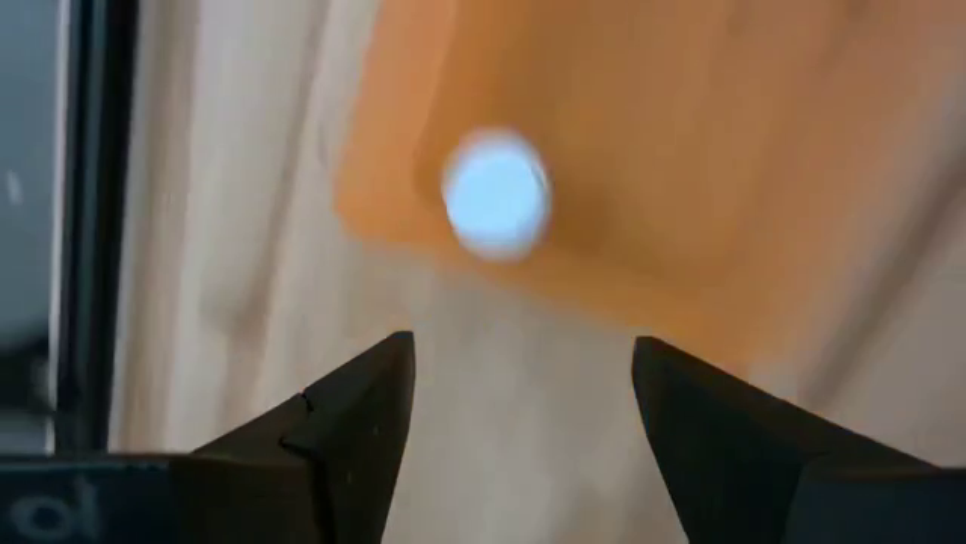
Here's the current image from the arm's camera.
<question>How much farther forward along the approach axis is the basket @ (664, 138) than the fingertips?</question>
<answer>Approximately 0.137 m.</answer>
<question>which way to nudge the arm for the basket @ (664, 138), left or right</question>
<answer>Right.</answer>
